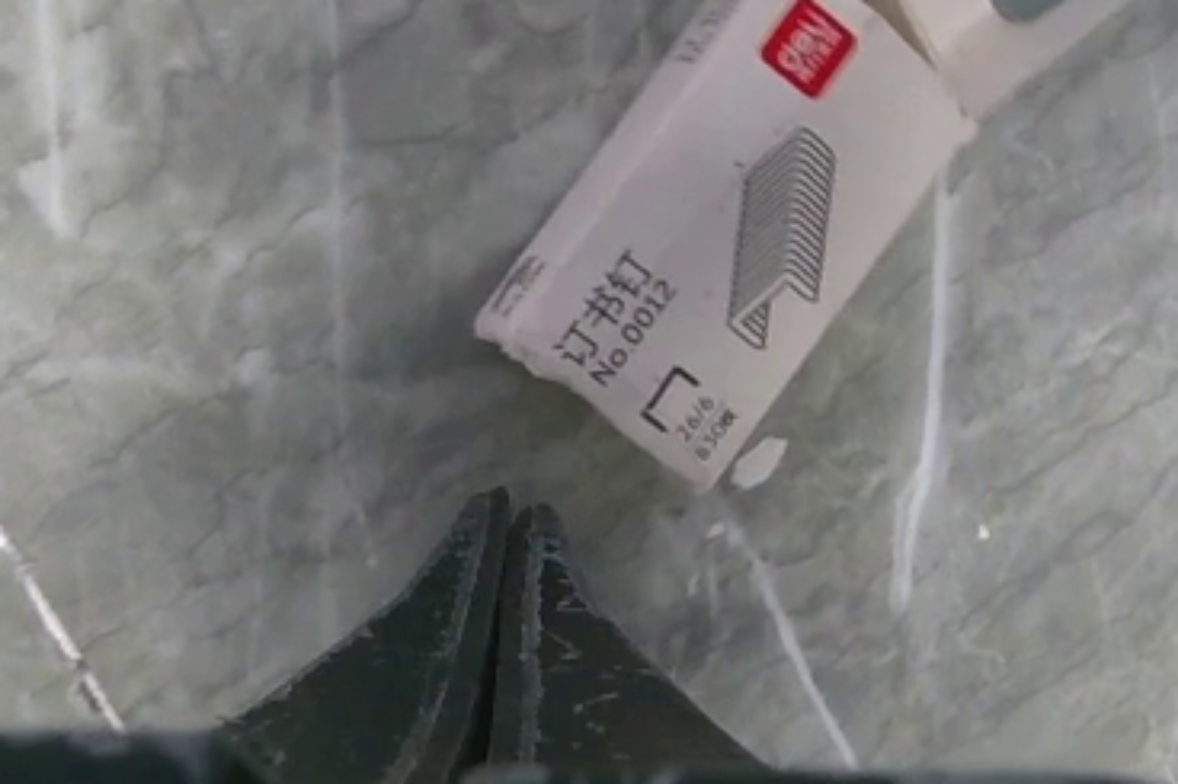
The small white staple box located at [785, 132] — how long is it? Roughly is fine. Looks like 5 centimeters.
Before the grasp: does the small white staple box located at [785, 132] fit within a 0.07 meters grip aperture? yes
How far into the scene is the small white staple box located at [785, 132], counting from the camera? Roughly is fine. It's about 13 centimeters away.
